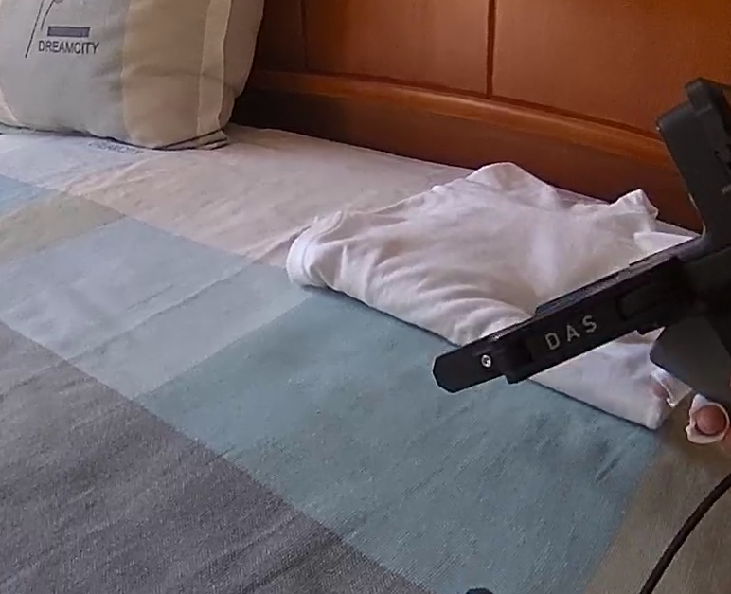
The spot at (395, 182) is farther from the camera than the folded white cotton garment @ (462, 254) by 238mm.
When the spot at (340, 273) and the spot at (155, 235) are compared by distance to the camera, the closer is the spot at (340, 273).
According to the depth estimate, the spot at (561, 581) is 261mm from the camera.
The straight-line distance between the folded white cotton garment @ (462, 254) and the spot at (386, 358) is 95mm.
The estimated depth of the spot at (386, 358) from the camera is 396mm.
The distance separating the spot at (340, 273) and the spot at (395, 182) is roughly 262mm.
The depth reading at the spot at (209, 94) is 795mm.
